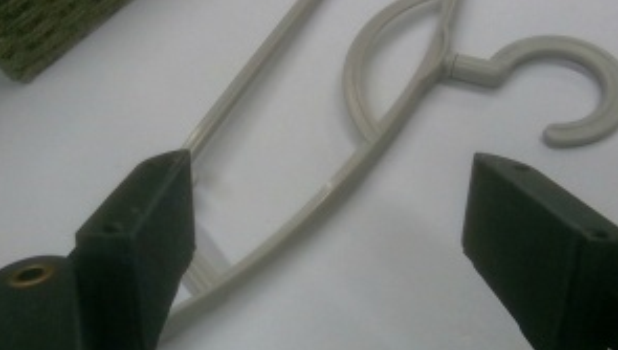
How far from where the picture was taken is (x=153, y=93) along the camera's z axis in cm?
28.8

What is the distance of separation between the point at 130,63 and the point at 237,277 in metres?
0.19

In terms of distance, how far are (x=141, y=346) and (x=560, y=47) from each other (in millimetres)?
243

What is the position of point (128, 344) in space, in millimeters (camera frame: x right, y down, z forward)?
(-28, 27, 72)

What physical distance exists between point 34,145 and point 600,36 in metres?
0.34

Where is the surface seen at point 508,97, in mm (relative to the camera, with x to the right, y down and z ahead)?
(99, -39, 229)

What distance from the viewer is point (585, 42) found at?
0.763 feet

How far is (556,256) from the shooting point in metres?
0.07

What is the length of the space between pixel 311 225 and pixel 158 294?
0.14m

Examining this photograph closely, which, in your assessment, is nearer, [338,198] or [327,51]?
[338,198]

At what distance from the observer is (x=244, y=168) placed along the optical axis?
0.24 meters

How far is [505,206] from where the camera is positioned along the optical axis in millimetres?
88

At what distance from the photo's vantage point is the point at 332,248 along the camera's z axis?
0.21m

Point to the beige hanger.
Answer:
[390, 86]

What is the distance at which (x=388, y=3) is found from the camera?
28.5 cm

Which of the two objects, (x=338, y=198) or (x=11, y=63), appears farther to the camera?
(x=11, y=63)

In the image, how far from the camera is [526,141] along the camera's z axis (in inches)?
8.41

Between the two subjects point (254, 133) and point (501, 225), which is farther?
point (254, 133)
